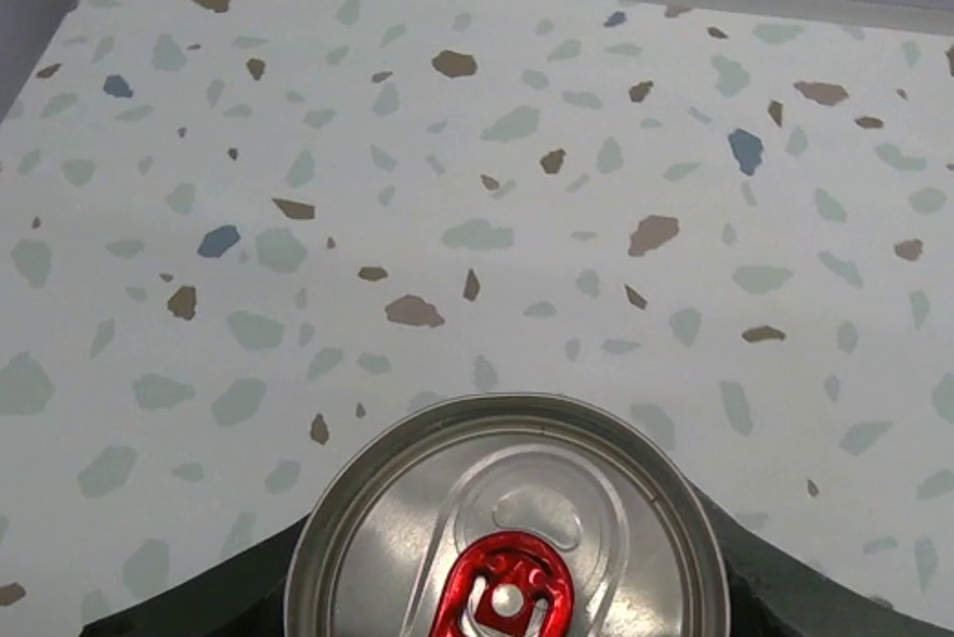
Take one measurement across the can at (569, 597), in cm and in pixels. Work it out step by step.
Actual size: about 5.1 cm
Opposite edges: (285, 597), (726, 597)
Size in pixels = 726 - 285 = 441 px
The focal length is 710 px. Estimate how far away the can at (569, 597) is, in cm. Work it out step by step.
Distance = focal length * actual size / size in pixels = 710 * 5.1 / 441 = 8.2 cm
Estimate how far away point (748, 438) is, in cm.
22.7
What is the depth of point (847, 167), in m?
0.268
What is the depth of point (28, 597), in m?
0.212
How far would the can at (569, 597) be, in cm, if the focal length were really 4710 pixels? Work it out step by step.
Distance = focal length * actual size / size in pixels = 4710 * 5.1 / 441 = 54.5 cm
